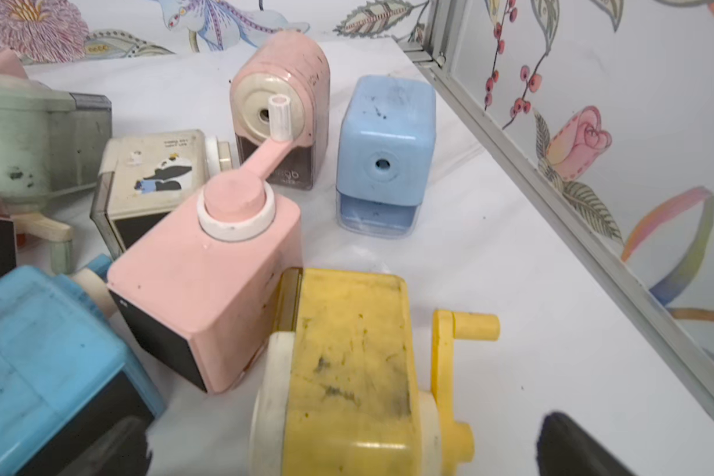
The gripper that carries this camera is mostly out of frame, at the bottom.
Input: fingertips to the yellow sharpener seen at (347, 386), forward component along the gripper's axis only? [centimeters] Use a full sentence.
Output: Along the tool axis, the yellow sharpener seen at (347, 386) sits beyond the tool tip by 4.1 centimeters.
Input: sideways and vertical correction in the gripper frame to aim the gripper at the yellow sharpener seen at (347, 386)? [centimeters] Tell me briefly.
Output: Move the gripper 0.3 centimeters right and 2.6 centimeters down.
